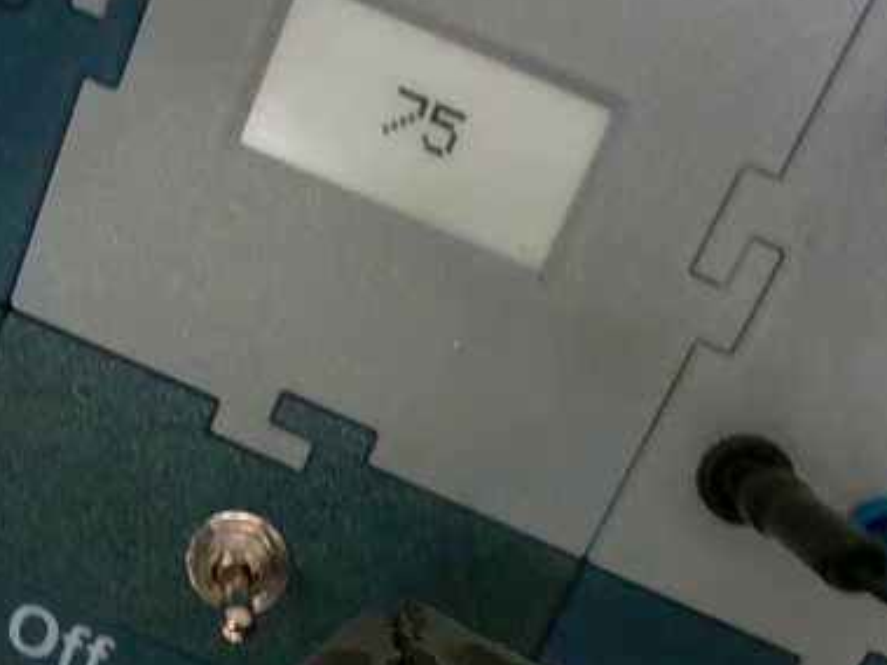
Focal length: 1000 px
From one end to the other, the small display seen at (427,122) is roughly five centimetres.
In camera coordinates, the top switch seen at (237,567) has a depth of sixteen centimetres.
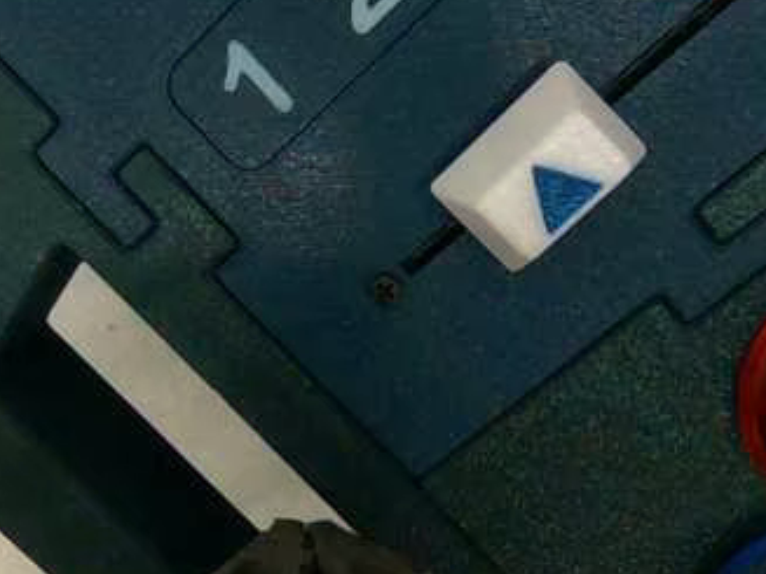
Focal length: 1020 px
In camera coordinates, the white slider seen at (539,165) has a depth of ten centimetres.
